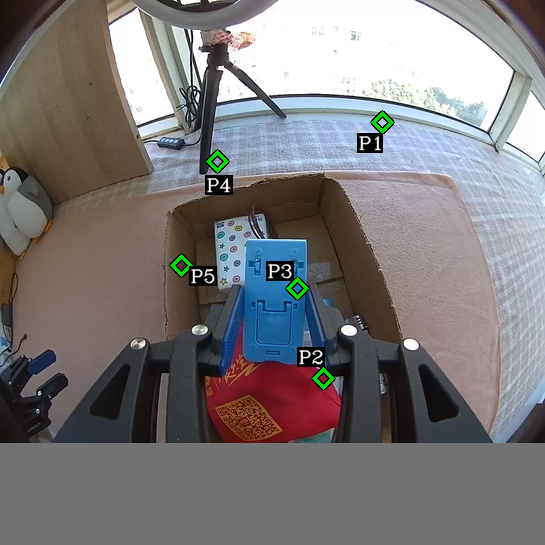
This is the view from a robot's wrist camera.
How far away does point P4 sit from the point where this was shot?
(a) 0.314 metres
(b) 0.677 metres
a
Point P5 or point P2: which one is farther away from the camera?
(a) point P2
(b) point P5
b
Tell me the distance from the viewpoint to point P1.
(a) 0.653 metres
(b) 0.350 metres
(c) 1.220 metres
b
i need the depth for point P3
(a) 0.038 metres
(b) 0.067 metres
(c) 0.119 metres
c
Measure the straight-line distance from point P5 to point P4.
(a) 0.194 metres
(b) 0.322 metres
a
